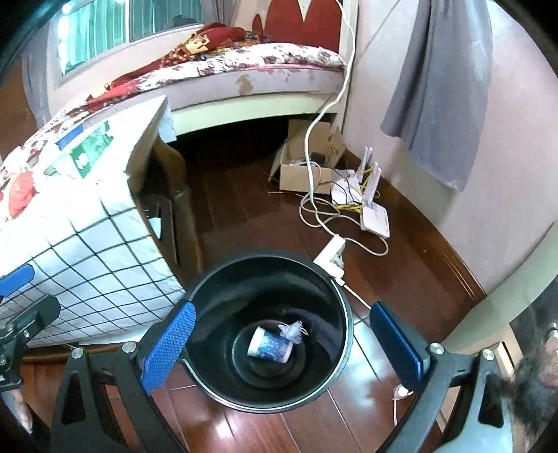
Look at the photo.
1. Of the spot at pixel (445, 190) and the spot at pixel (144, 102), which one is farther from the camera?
the spot at pixel (445, 190)
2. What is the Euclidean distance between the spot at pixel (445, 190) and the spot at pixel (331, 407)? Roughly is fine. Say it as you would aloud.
seven hundred two millimetres
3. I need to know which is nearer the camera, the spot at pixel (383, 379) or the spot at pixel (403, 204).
the spot at pixel (383, 379)
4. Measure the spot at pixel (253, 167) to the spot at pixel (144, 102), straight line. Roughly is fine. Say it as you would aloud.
five hundred seventy-five millimetres
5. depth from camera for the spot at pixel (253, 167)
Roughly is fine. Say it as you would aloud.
nine hundred twenty-nine millimetres
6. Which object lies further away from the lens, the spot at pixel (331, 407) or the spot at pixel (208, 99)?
the spot at pixel (208, 99)
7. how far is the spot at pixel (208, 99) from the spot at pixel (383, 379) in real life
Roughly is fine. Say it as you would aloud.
nine hundred sixty-nine millimetres
